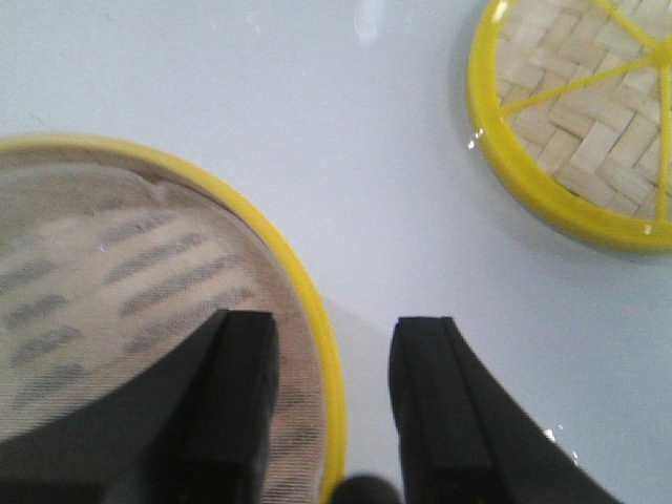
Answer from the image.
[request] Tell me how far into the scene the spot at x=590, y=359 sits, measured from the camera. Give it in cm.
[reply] About 30.4cm
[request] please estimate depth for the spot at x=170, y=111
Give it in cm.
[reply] About 35.6cm
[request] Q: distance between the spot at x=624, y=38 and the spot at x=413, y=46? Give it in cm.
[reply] About 13.4cm
